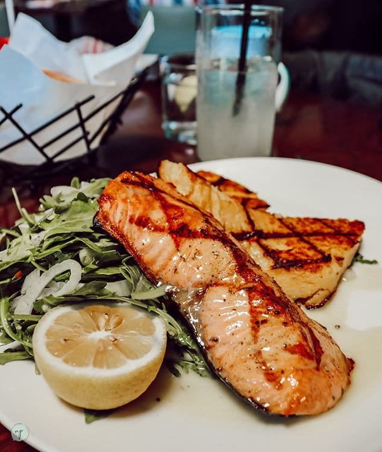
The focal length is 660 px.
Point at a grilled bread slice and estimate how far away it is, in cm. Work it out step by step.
Location: (274, 234)
Opposite edges: (160, 166), (341, 274)
Size in the image = √((341 − 160)² + (274 − 166)²) = 211 px
Actual size ≈ 12.9 cm
Distance from the camera = focal length × actual size ÷ size in the image = 660 × 12.9 ÷ 211 = 40.4 cm
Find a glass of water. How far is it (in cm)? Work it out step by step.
Location: (237, 81)
Opposite edges: (232, 156), (241, 5)
Size in the image = √((241 − 232)² + (156 − 5)²) = 151 px
Actual size ≈ 12.4 cm
Distance from the camera = focal length × actual size ÷ size in the image = 660 × 12.4 ÷ 151 = 54.2 cm
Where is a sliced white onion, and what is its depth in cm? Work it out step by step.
Location: (41, 283)
Opposite edges: (11, 305), (80, 265)
Size in the image = √((80 − 11)² + (305 − 265)²) = 80 px
Actual size ≈ 4.2 cm
Distance from the camera = focal length × actual size ÷ size in the image = 660 × 4.2 ÷ 80 = 34.6 cm
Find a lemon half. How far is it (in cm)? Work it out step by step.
Location: (99, 352)
Opposite edges: (34, 354), (164, 351)
Size in the image = √((164 − 34)² + (354 − 351)²) = 130 px
Actual size ≈ 6.0 cm
Distance from the camera = focal length × actual size ÷ size in the image = 660 × 6.0 ÷ 130 = 30.5 cm
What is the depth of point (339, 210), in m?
0.453
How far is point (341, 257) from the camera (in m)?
0.391
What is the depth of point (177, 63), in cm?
63.1
